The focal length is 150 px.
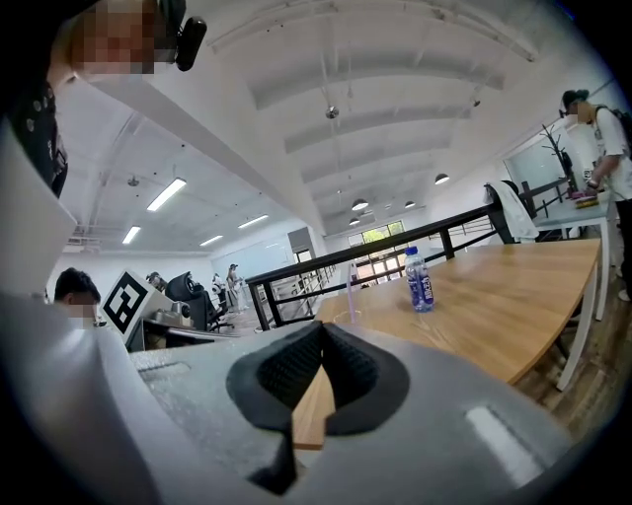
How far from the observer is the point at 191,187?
3018 millimetres

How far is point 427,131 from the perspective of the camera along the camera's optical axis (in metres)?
3.160

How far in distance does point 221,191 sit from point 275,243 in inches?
99.09

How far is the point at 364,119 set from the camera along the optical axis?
9.182 ft

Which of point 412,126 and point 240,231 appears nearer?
point 412,126

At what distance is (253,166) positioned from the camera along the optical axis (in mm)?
1538

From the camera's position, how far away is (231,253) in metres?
5.391

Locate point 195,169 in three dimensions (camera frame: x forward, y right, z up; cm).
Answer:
(255.1, -276.1, 179.7)

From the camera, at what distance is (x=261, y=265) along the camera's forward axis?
5.285 meters

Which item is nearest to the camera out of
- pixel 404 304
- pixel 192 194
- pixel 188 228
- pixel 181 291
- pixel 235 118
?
pixel 404 304

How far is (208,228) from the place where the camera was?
534.5 cm

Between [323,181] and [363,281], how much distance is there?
15.344 feet

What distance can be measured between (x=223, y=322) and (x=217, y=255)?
9.582 feet

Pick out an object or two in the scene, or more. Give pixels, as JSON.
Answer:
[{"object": "straw", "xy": [350, 293]}]

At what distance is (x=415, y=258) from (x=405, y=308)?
7.74 inches

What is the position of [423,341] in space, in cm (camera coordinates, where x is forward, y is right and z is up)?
(28.1, 25.0, -22.2)

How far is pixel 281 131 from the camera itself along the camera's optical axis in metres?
2.691

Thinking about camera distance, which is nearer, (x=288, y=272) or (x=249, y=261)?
(x=288, y=272)
